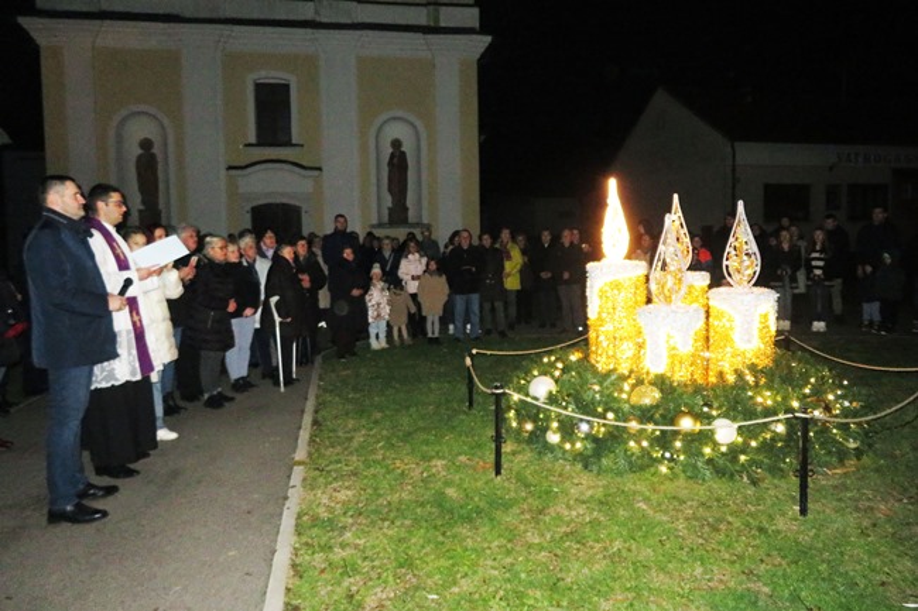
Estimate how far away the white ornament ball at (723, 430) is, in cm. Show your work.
Edge pixels: (724, 418), (724, 445)
Physical size ≈ 21.9 cm
Size in pixels = 445 - 418 = 27 px
Focal length ≈ 780 px
Depth = focal length · physical size / size in pixels = 780 · 21.9 / 27 = 632.7 cm
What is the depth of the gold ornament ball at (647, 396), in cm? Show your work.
Edge pixels: (630, 395), (661, 395)
Physical size ≈ 27.4 cm
Size in pixels = 661 - 630 = 31 px
Depth = focal length · physical size / size in pixels = 780 · 27.4 / 31 = 689.4 cm
